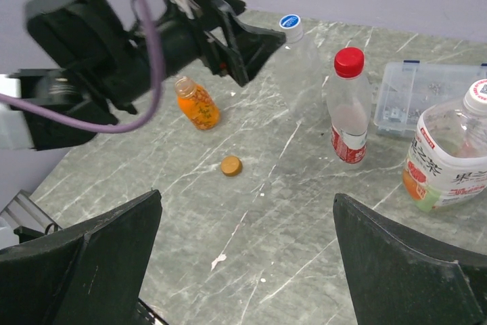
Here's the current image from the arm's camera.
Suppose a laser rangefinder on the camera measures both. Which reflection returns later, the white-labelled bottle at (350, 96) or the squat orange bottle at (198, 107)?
The squat orange bottle

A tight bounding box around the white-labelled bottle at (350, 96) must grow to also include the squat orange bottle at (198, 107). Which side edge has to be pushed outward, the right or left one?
Left

